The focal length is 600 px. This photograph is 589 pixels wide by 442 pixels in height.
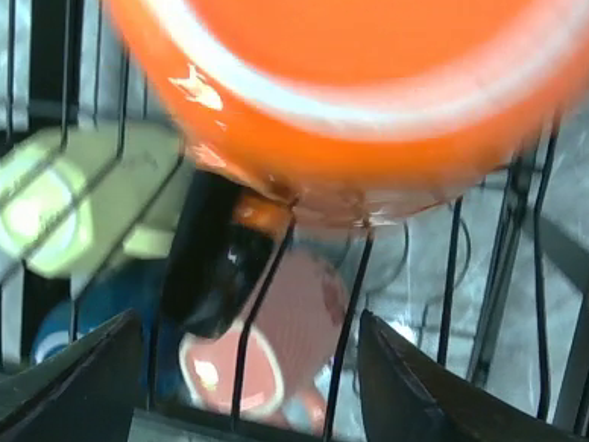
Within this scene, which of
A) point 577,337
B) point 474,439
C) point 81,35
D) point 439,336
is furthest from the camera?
point 81,35

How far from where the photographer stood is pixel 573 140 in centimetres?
35.1

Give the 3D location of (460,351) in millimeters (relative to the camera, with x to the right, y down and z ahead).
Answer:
(106, 84, 382)

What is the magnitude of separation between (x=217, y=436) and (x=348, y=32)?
11.5 centimetres

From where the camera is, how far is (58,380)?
9.6cm

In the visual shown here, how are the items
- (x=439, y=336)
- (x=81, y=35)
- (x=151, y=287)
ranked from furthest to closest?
(x=81, y=35) → (x=439, y=336) → (x=151, y=287)

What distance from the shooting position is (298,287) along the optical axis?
315 mm

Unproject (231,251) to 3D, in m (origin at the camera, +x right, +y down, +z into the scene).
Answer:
(-0.015, 0.007, 0.144)

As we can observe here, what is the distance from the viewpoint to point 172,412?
6.32 inches

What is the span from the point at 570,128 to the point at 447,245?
9.6cm

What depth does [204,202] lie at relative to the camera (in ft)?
0.463

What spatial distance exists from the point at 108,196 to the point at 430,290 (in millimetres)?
207

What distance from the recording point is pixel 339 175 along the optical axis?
0.096m

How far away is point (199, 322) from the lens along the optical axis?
0.144 meters

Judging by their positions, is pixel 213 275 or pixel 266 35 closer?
pixel 266 35

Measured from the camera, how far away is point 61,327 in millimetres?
291

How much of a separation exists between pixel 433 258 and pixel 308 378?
0.408 feet

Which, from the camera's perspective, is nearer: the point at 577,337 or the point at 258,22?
the point at 258,22

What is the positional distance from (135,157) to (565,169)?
24.4 cm

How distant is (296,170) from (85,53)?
1.189ft

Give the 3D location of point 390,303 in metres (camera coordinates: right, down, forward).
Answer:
(0.062, 0.053, 0.388)

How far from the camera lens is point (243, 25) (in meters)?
0.091
